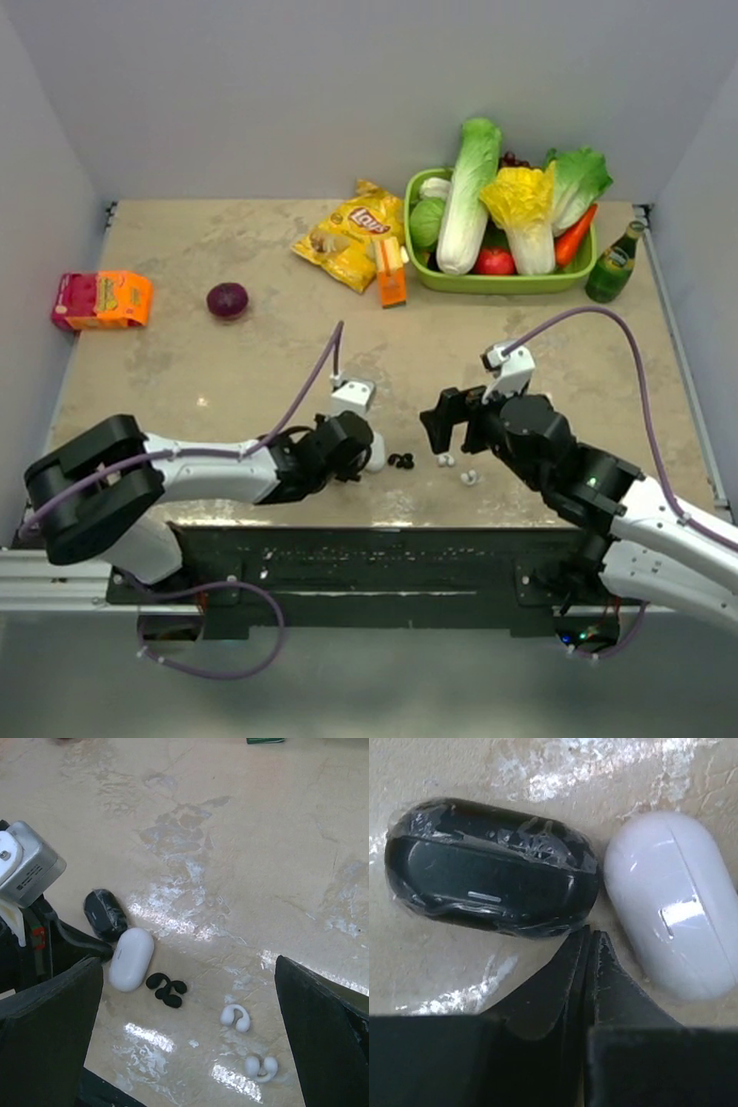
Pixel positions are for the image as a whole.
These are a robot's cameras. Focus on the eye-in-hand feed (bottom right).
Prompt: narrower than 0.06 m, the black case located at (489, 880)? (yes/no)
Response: yes

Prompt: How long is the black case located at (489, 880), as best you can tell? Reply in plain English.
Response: 0.065 m or so.

